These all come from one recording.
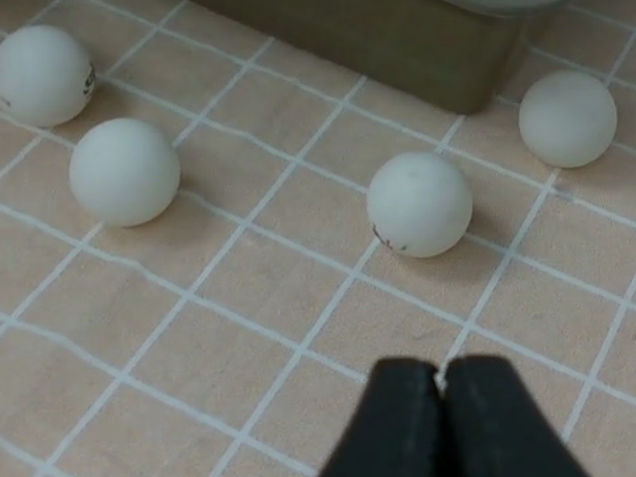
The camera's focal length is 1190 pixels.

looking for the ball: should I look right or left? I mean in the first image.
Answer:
Right.
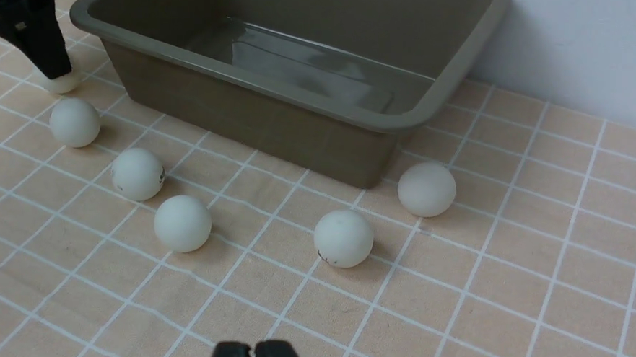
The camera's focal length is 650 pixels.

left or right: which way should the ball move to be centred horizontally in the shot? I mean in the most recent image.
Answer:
Left.
